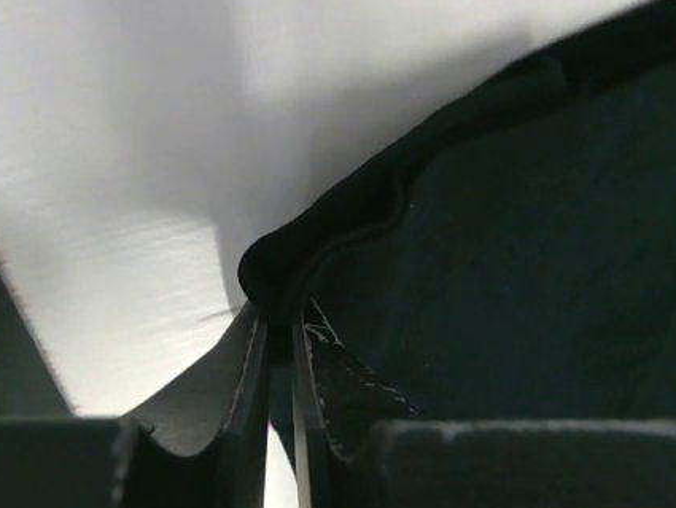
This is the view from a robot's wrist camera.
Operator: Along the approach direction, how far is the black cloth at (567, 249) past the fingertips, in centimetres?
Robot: The black cloth at (567, 249) is 3.5 centimetres ahead.
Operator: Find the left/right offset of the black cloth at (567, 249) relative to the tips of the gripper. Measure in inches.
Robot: I'd say 3.4 inches right.
